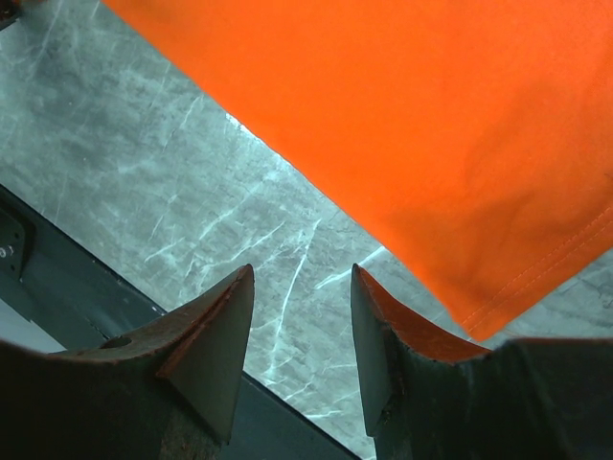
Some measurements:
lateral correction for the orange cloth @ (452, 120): Right
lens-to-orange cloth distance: 197 mm
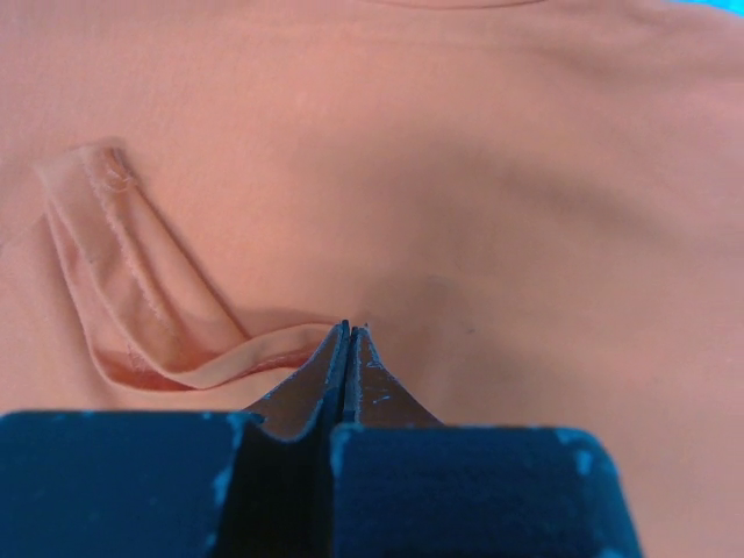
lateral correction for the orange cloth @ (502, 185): Right
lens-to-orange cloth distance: 162 mm
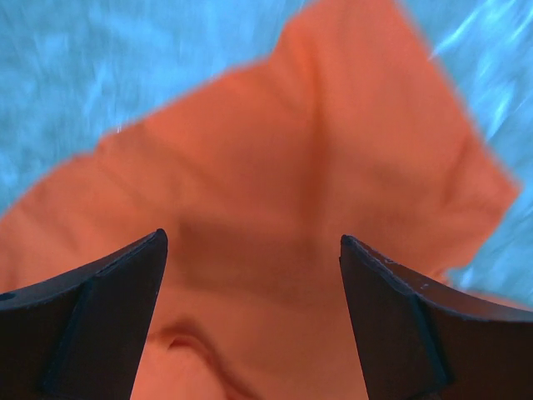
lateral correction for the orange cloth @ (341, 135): Right
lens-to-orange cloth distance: 178 mm
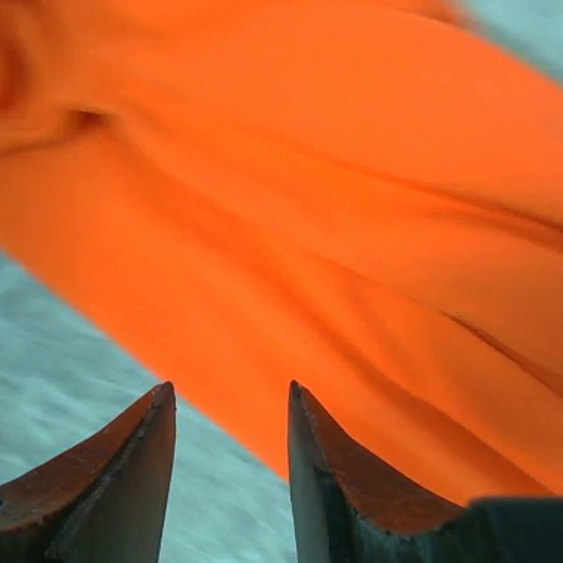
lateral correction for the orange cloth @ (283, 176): Right
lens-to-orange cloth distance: 209 mm
